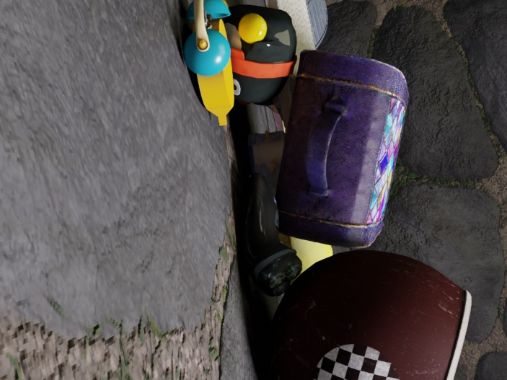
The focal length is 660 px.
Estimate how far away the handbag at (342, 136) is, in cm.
78.9
